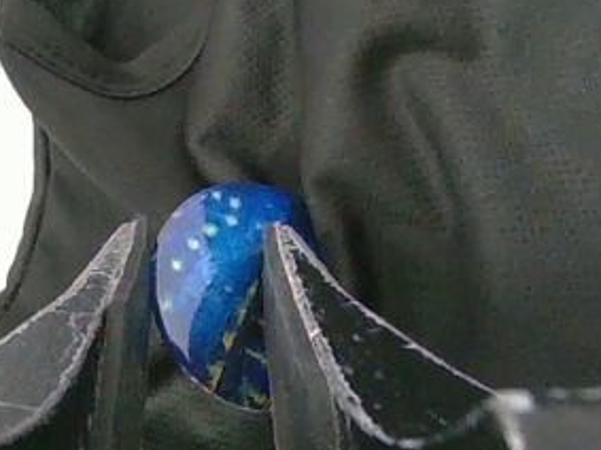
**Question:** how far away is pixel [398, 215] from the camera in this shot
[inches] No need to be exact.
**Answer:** about 6in

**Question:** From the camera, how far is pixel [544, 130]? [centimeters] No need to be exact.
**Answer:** about 14cm

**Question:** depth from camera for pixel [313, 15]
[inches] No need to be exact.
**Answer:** about 7in

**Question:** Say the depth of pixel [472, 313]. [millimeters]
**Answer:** about 151mm

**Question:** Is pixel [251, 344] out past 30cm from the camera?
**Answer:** no

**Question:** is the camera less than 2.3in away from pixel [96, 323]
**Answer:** no

